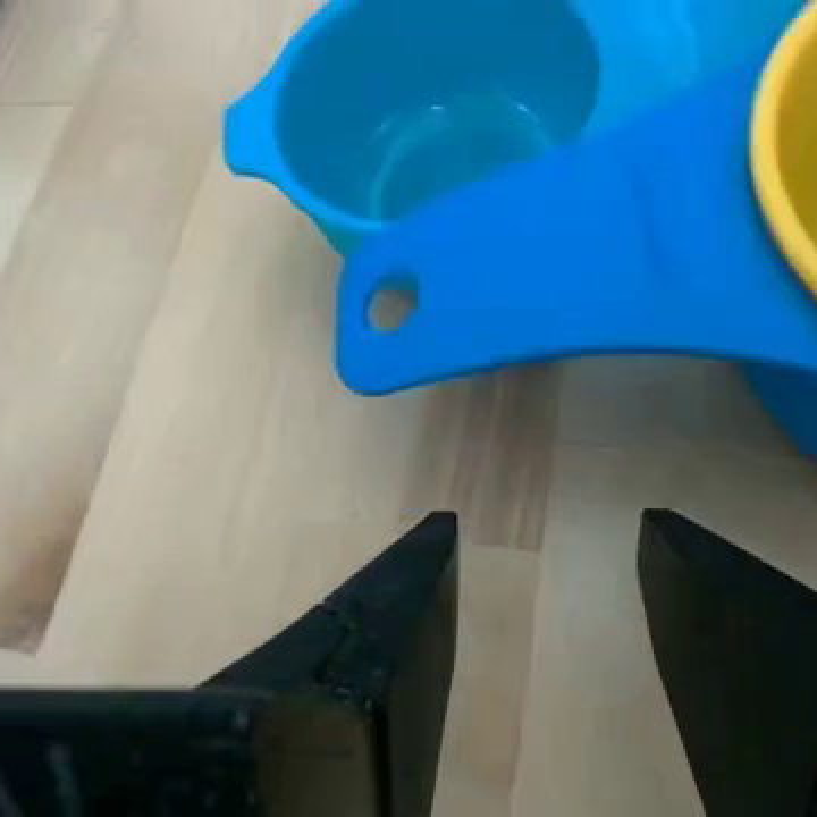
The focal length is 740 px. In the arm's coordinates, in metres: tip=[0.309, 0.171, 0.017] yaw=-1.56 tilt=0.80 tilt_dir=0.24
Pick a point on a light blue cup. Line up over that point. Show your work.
Light blue cup: at (427, 114)
Spot straight below the gripper: (569, 566)
Gap right in the image ≈ -0.025 m
Gap up in the image ≈ 0.096 m
Image right, in the arm's axes = (cos(yaw), sin(yaw)) = (cos(-1.56), sin(-1.56)) = (0.011, -1.000)
Image up, in the arm's axes = (-sin(yaw), cos(yaw)) = (1.000, 0.011)
Move = gap right × image right + gap up × image up = -0.025 × (0.011, -1.000) + 0.096 × (1.000, 0.011) = (0.096, 0.026) m
Target = tip + move = (0.309, 0.171) + (0.096, 0.026) = (0.405, 0.197) m
Distance to move = √(0.096² + 0.026²) = 0.099 m
Already lined up (within 0.02 m)? 0.099 ≥ 0.02, so no
